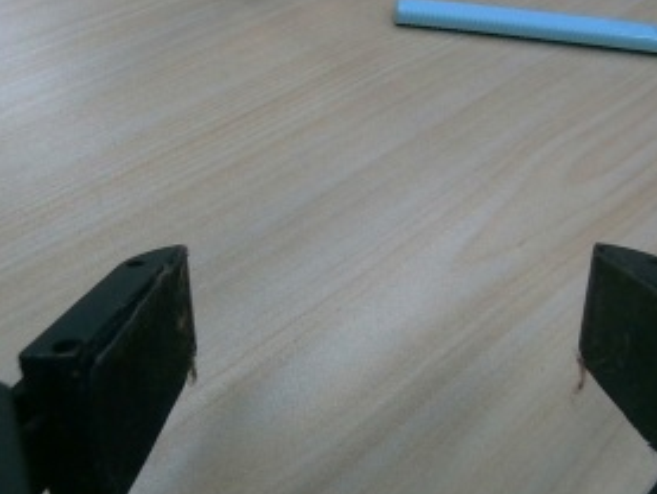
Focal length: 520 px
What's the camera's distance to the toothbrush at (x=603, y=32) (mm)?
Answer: 196 mm from the camera.
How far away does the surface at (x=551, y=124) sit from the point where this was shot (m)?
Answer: 0.174 m or so.
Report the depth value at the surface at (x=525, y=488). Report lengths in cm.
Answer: Roughly 11.0 cm.
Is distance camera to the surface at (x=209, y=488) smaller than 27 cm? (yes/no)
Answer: Yes
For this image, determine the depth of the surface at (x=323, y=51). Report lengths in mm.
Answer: Its depth is about 189 mm.
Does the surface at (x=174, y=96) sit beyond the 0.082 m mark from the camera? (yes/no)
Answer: Yes
